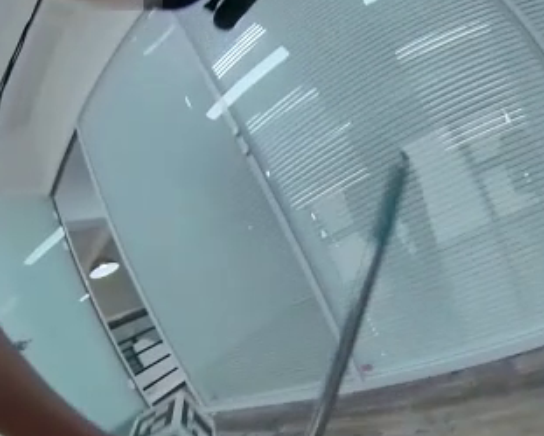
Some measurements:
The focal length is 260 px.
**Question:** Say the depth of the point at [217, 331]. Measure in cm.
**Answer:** 113.4

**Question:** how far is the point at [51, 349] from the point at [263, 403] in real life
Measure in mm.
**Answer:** 1643

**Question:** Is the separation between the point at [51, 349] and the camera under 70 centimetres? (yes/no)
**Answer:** no

